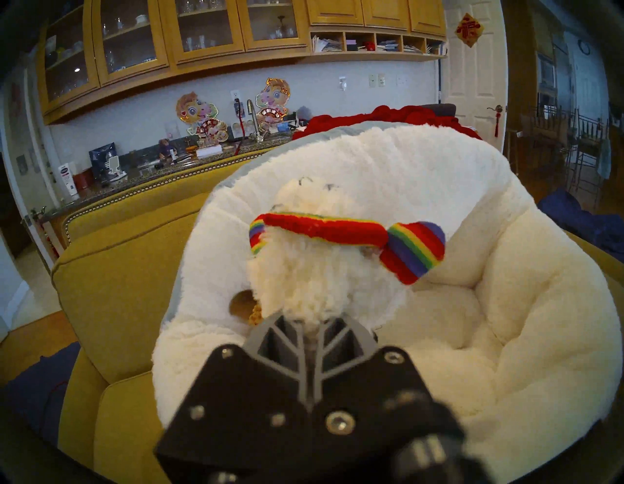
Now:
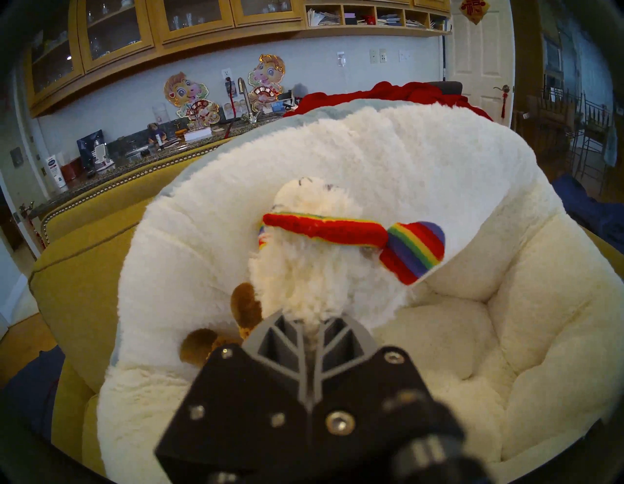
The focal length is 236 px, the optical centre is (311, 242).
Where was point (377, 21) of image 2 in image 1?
[377, 47]
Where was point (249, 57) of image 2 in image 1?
[257, 81]
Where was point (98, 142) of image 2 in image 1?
[110, 154]
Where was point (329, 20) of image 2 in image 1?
[332, 46]
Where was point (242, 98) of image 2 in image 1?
[250, 119]
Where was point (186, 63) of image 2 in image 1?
[198, 83]
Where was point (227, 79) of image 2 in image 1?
[236, 100]
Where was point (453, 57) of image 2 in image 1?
[448, 80]
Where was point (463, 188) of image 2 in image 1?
[446, 188]
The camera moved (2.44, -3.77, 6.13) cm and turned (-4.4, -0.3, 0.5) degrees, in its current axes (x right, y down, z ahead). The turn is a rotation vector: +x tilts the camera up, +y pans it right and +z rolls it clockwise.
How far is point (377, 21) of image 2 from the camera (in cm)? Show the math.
Same point in image 1: (377, 47)
Lens distortion: too large to triangulate
Estimated depth ≈ 139.1 cm
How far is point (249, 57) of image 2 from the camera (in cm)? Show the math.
Same point in image 1: (257, 81)
Lens distortion: too large to triangulate
Estimated depth ≈ 145.8 cm
